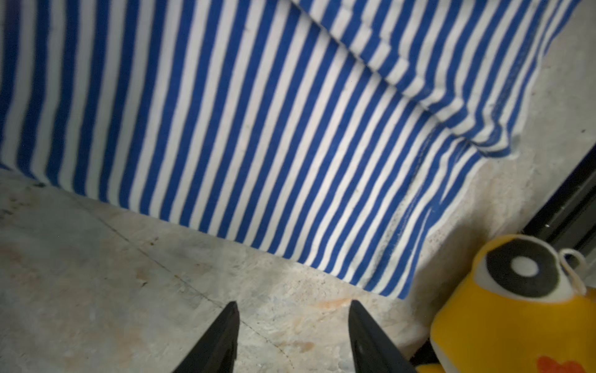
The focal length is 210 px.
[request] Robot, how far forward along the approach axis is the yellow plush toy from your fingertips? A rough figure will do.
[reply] 10 mm
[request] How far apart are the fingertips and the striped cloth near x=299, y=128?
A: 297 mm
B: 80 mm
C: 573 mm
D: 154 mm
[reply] B
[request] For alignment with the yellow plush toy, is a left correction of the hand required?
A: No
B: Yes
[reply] A
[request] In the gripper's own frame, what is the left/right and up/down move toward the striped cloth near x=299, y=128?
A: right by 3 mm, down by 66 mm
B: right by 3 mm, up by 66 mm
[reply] B
